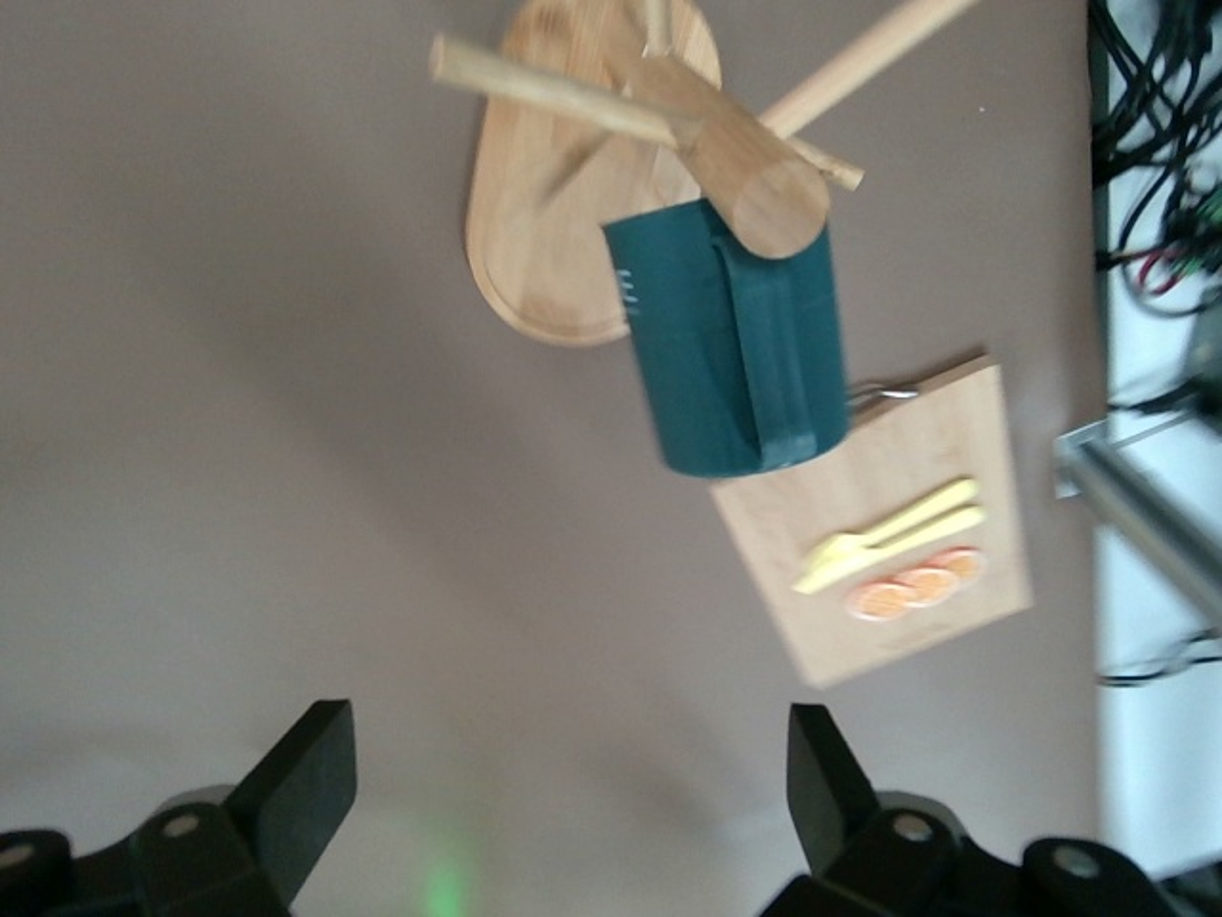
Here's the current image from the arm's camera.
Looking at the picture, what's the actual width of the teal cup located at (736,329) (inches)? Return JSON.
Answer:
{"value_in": 2.3}
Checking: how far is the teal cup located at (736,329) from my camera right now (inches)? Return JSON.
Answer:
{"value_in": 8.0}
